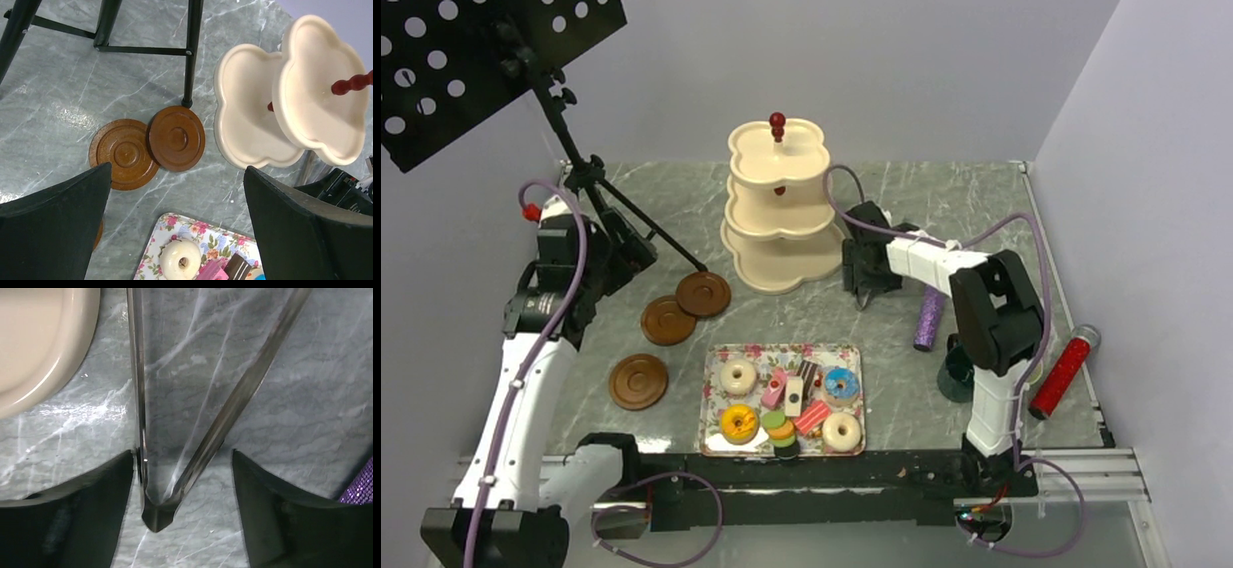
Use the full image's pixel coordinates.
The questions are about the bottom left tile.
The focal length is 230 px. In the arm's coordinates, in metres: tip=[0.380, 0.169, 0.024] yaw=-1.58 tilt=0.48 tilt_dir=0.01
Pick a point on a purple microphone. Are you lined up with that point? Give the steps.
Purple microphone: pixel (362, 483)
Going straight down, the gripper lands at: (183, 450)
Offset right in the picture ≈ 0.118 m
Offset up in the picture ≈ -0.017 m
Picture right, in the arm's axes = (cos(yaw), sin(yaw)) = (cos(-1.58), sin(-1.58)) = (-0.009, -1.000)
Picture up, in the arm's axes = (-sin(yaw), cos(yaw)) = (1.000, -0.009)
Move = offset right × picture right + offset up × picture up = 0.118 × (-0.009, -1.000) + (-0.017) × (1.000, -0.009) = (-0.018, -0.118) m
Goal = tip + move = (0.380, 0.169) + (-0.018, -0.118) = (0.362, 0.051) m
Distance to move = √((-0.018)² + (-0.118)²) = 0.119 m
Lined up (within 0.02 m)? 0.119 ≥ 0.02, so no
